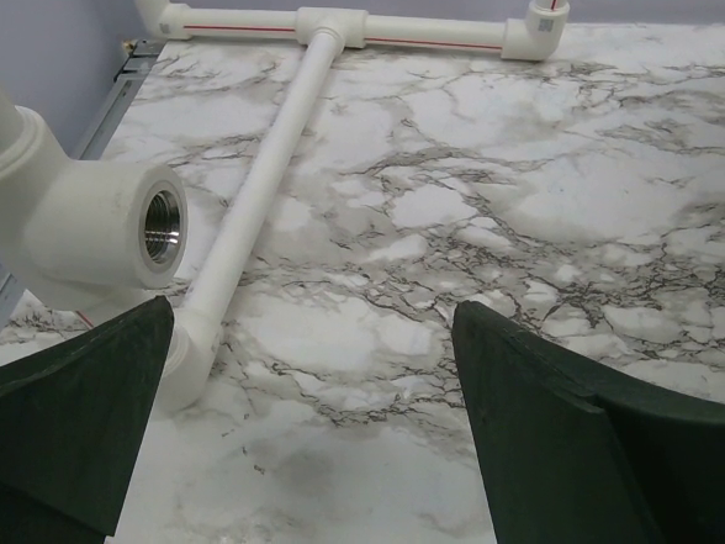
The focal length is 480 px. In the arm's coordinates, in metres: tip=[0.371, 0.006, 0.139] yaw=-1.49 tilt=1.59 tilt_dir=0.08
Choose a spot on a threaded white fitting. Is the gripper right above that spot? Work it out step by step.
Threaded white fitting: at (98, 217)
Going straight down, the gripper lands at: (333, 450)
Offset right in the picture ≈ -0.055 m
Offset up in the picture ≈ 0.006 m
Picture right, in the arm's axes = (cos(yaw), sin(yaw)) = (cos(-1.49), sin(-1.49)) = (0.081, -0.997)
Picture up, in the arm's axes = (-sin(yaw), cos(yaw)) = (0.997, 0.081)
Move = offset right × picture right + offset up × picture up = -0.055 × (0.081, -0.997) + 0.006 × (0.997, 0.081) = (0.002, 0.055) m
Goal = tip + move = (0.371, 0.006) + (0.002, 0.055) = (0.373, 0.061) m
Length of the move = √(0.002² + 0.055²) = 0.055 m
Lined up (within 0.02 m)? 0.055 ≥ 0.02, so no
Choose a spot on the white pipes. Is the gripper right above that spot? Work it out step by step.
White pipes: at (262, 199)
Going straight down, the gripper lands at: (333, 450)
Offset right in the picture ≈ -0.047 m
Offset up in the picture ≈ 0.159 m
Picture right, in the arm's axes = (cos(yaw), sin(yaw)) = (cos(-1.49), sin(-1.49)) = (0.081, -0.997)
Picture up, in the arm's axes = (-sin(yaw), cos(yaw)) = (0.997, 0.081)
Move = offset right × picture right + offset up × picture up = -0.047 × (0.081, -0.997) + 0.159 × (0.997, 0.081) = (0.155, 0.060) m
Goal = tip + move = (0.371, 0.006) + (0.155, 0.060) = (0.526, 0.066) m
Length of the move = √(0.155² + 0.060²) = 0.166 m
Lined up (within 0.02 m)? 0.166 ≥ 0.02, so no
